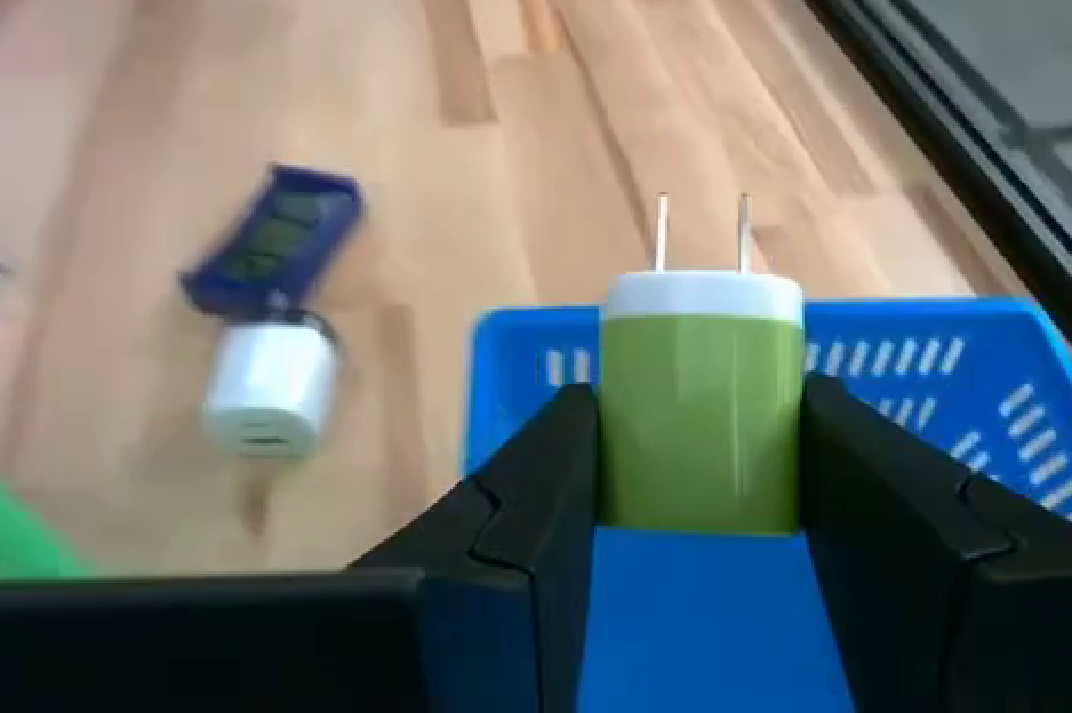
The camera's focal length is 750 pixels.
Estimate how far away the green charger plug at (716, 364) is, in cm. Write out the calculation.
Physical size ~ 2.7 cm
Edge pixels: (602, 361), (801, 367)
Apparent size = sqrt((801 - 602)**2 + (367 - 361)**2) = 199 px
Distance = focal length * physical size / apparent size = 750 * 2.7 / 199 = 10.2 cm
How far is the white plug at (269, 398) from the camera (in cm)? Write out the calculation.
Physical size ~ 3.9 cm
Edge pixels: (264, 455), (276, 323)
Apparent size = sqrt((276 - 264)**2 + (455 - 323)**2) = 133 px
Distance = focal length * physical size / apparent size = 750 * 3.9 / 133 = 22.0 cm
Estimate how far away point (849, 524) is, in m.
0.08
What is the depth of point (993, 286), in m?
0.29
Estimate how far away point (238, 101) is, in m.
0.33
